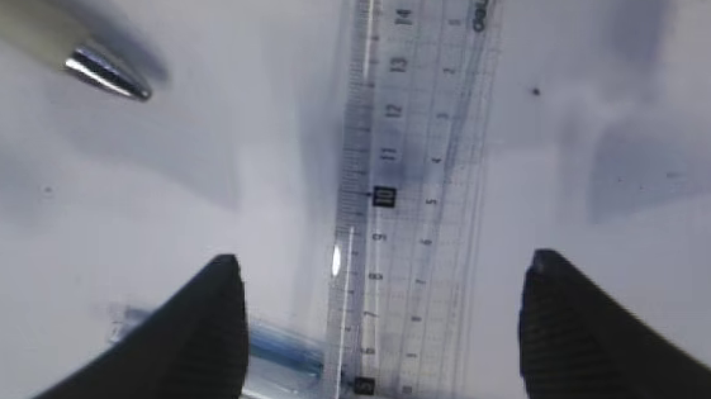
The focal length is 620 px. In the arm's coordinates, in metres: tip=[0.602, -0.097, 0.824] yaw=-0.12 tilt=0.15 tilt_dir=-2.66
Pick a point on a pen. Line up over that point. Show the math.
Pen: at (283, 373)
Going straight down, the gripper lands at: (390, 197)
Gap right in the picture: about -0.026 m
Gap up in the picture: about -0.047 m
Picture right, in the arm's axes = (cos(yaw), sin(yaw)) = (cos(-0.12), sin(-0.12)) = (0.993, -0.120)
Picture up, in the arm's axes = (-sin(yaw), cos(yaw)) = (0.120, 0.993)
Move = gap right * picture right + gap up * picture up = -0.026 * (0.993, -0.120) + (-0.047) * (0.120, 0.993) = (-0.031, -0.044) m
New position = tip + move = (0.602, -0.097) + (-0.031, -0.044) = (0.571, -0.141) m
Length of the move = sqrt((-0.031)^2 + (-0.044)^2) = 0.054 m
Lined up before moving (within 0.02 m)? 0.054 >= 0.02, so no
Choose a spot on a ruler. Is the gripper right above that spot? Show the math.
Ruler: at (415, 165)
Going straight down, the gripper lands at: (390, 197)
Gap right in the picture: about 0.006 m
Gap up in the picture: about 0.008 m
Picture right, in the arm's axes = (cos(yaw), sin(yaw)) = (cos(-0.12), sin(-0.12)) = (0.993, -0.120)
Picture up, in the arm's axes = (-sin(yaw), cos(yaw)) = (0.120, 0.993)
Move = gap right * picture right + gap up * picture up = 0.006 * (0.993, -0.120) + 0.008 * (0.120, 0.993) = (0.007, 0.007) m
New position = tip + move = (0.602, -0.097) + (0.007, 0.007) = (0.609, -0.090) m
Length of the move = sqrt(0.007^2 + 0.007^2) = 0.010 m
Lined up (within 0.02 m)? 0.010 < 0.02, so yes
